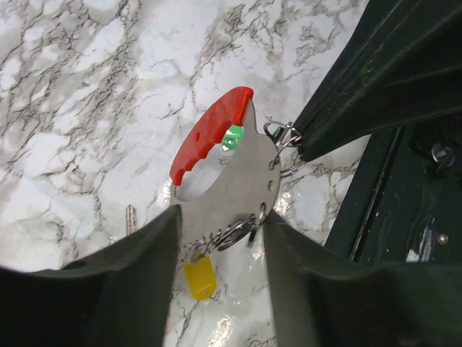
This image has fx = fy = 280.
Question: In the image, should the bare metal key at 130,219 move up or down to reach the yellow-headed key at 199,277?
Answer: down

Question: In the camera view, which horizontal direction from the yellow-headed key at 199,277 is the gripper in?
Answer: right

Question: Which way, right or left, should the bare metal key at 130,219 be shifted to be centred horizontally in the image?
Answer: right

